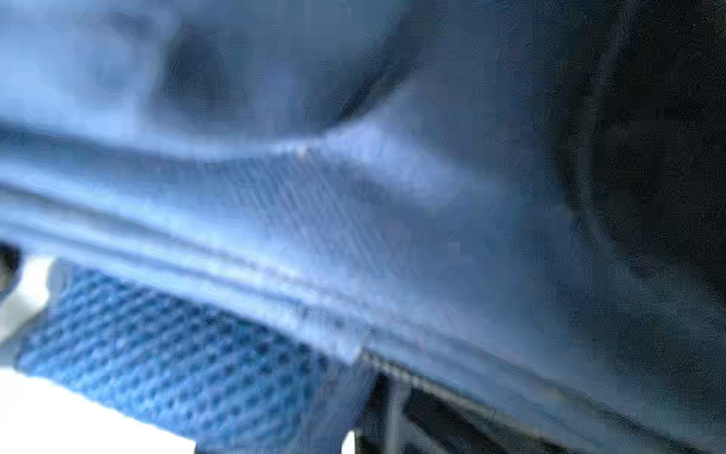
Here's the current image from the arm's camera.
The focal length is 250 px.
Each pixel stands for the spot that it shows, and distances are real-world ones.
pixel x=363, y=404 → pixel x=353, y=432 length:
7 mm
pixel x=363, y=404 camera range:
70 mm
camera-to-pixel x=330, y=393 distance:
75 mm
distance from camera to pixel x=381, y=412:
86 mm
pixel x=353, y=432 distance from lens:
68 mm
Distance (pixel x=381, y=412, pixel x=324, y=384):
25 mm
